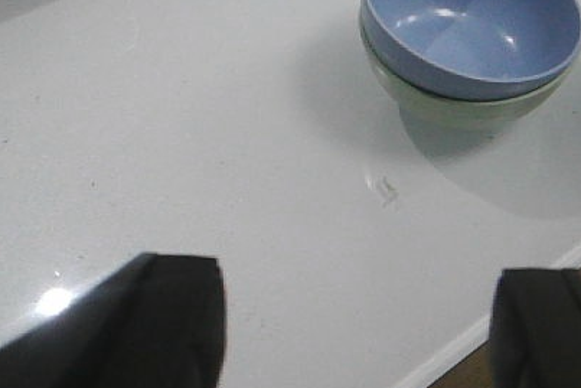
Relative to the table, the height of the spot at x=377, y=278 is 0.0cm.
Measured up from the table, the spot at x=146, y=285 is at 26.4cm.
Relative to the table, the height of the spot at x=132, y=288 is 26.5cm.
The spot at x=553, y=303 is 26.7cm above the table.
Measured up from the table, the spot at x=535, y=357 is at 27.2cm.
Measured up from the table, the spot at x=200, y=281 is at 26.2cm.
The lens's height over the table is 35.9cm.
